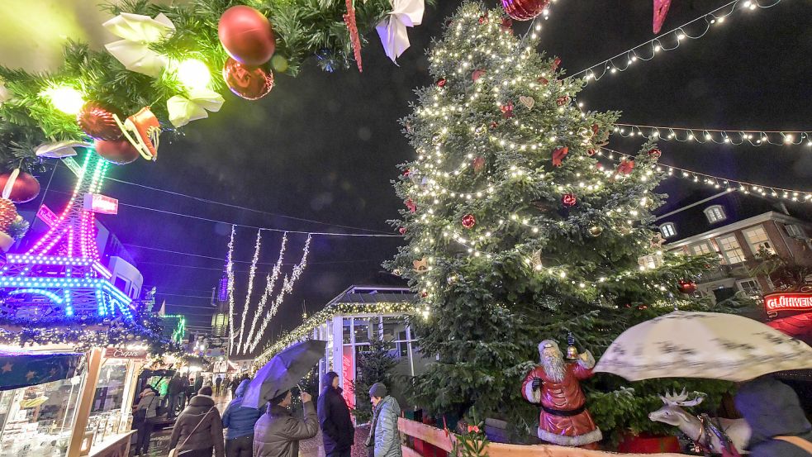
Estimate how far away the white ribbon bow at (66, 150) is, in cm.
171.4
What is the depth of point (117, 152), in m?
1.753
